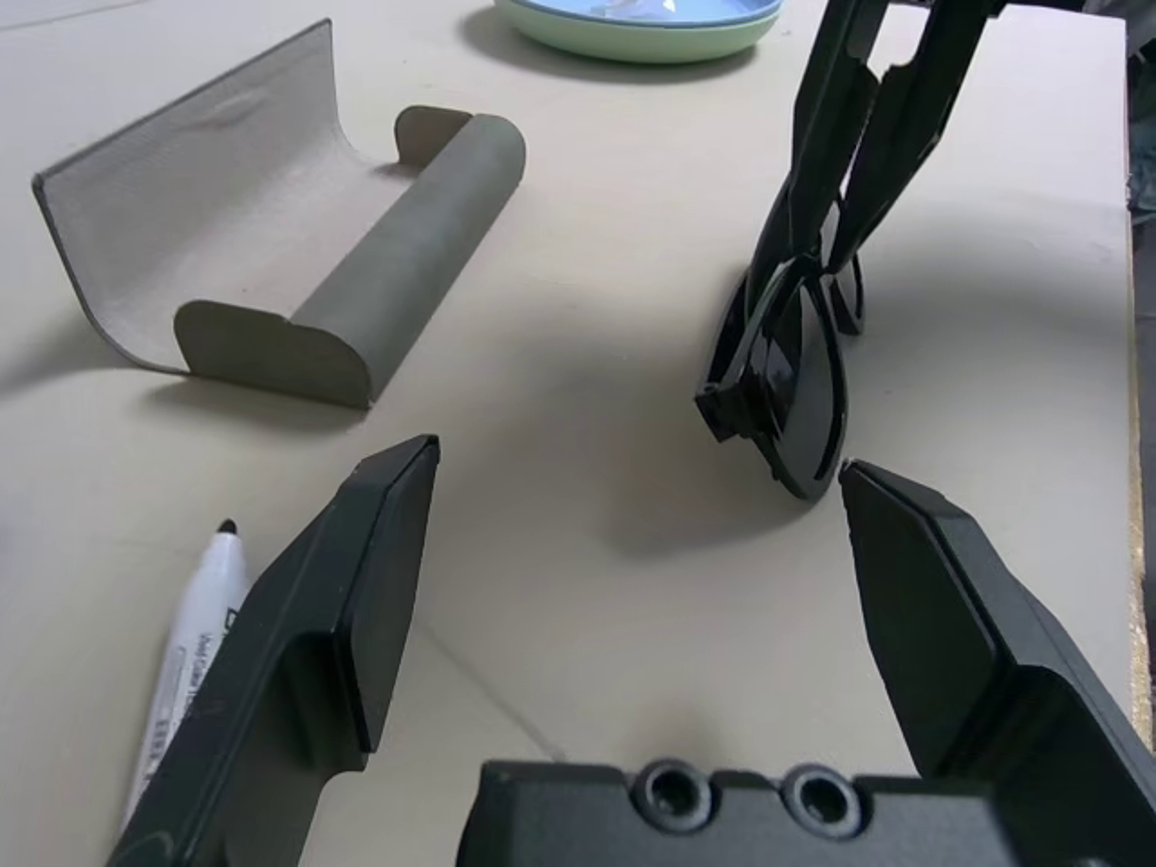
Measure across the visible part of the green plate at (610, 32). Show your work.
Physical size ≈ 14.8 cm
Opposite edges: (522, 32), (764, 32)
Size in the image = 764 − 522 = 242 px
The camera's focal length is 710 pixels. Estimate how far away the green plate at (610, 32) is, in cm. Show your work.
Depth = focal length × physical size / size in the image = 710 × 14.8 / 242 = 43.4 cm
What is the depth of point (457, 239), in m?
0.24
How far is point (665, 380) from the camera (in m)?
0.22
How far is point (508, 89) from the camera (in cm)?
38.5
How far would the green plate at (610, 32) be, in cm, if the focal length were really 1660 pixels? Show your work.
Depth = focal length × physical size / size in the image = 1660 × 14.8 / 242 = 101.5 cm
